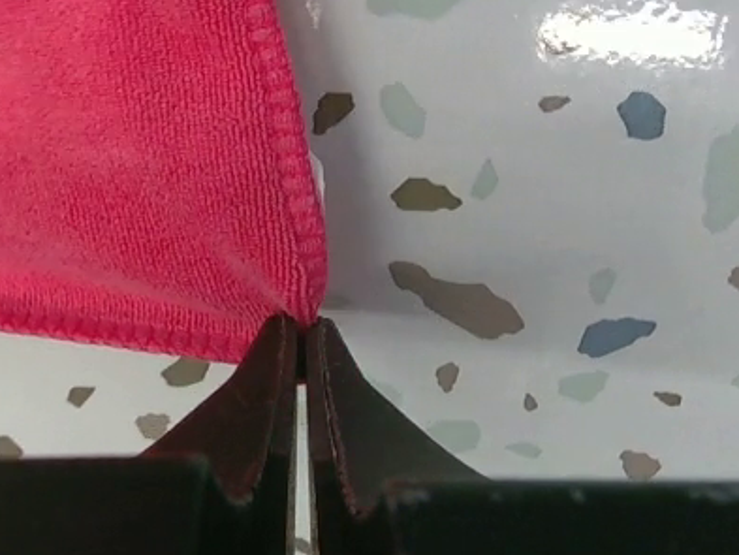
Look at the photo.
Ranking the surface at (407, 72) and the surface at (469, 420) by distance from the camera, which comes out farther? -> The surface at (469, 420)
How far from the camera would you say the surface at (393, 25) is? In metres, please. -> Approx. 0.130 m
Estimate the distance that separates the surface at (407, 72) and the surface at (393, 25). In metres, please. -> Approx. 0.009 m
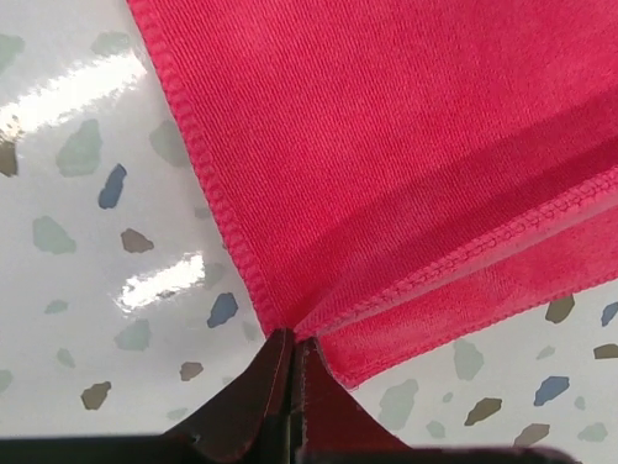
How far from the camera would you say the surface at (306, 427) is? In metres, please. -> Approx. 0.075 m
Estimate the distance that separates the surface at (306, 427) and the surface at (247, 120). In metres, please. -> Approx. 0.107 m
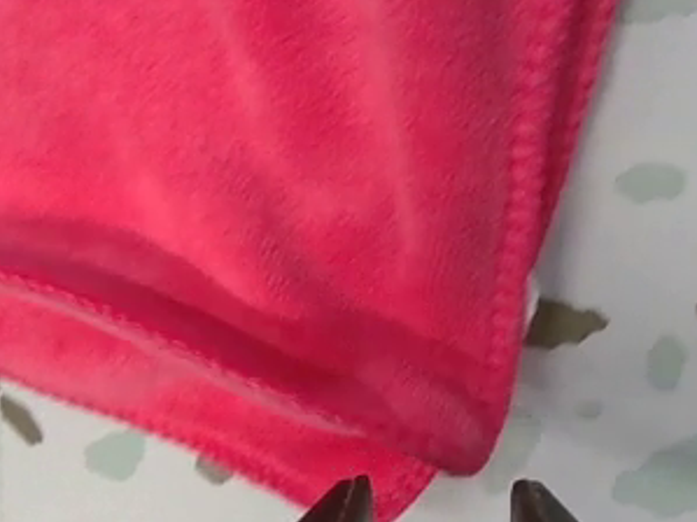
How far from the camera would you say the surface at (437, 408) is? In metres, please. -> Approx. 0.167 m
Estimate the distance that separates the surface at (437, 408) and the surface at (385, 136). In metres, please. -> Approx. 0.049 m
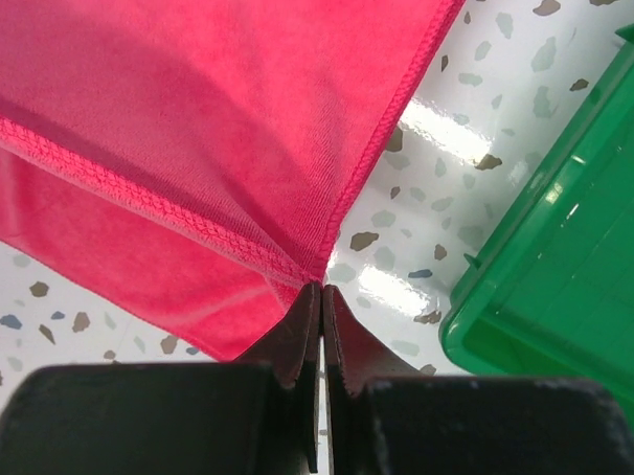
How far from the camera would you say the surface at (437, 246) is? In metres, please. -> Approx. 0.275 m
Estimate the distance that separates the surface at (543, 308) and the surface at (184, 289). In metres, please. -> Approx. 0.253 m
